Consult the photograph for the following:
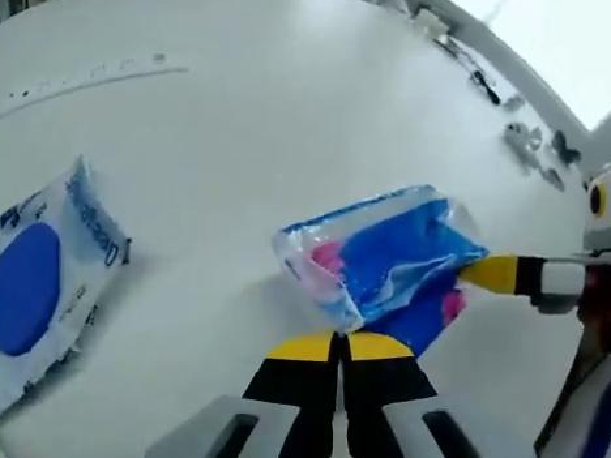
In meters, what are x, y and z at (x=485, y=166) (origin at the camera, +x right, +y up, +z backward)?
(0.292, 0.100, -0.376)

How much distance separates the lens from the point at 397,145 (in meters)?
0.311

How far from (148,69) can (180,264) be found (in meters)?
0.245

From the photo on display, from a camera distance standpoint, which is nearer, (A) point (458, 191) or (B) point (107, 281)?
(B) point (107, 281)

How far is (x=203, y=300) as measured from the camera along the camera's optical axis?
0.165 meters

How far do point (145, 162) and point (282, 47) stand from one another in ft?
0.933

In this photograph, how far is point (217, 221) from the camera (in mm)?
195

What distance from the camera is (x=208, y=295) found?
6.63 inches

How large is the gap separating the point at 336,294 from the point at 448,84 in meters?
0.630

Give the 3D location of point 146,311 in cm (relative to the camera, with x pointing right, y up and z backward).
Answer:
(-10.1, -5.3, -14.9)

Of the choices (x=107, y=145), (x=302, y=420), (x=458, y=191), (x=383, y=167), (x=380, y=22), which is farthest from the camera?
(x=380, y=22)

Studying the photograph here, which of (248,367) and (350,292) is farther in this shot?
(248,367)

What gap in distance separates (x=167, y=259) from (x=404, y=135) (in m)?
0.306

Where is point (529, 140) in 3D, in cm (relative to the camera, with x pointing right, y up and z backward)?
(53.4, 20.8, -47.9)

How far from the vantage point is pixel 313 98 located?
0.998 feet

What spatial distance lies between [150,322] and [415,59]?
2.298 feet

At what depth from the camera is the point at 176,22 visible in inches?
12.50

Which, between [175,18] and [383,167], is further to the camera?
[175,18]

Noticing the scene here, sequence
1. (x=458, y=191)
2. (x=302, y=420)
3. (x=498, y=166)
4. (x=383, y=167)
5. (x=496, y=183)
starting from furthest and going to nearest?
(x=498, y=166) > (x=496, y=183) > (x=458, y=191) > (x=383, y=167) > (x=302, y=420)

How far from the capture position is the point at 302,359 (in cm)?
8.6

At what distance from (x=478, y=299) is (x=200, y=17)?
1.870ft

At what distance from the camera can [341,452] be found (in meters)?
0.138

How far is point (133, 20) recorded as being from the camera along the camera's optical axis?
0.970 feet
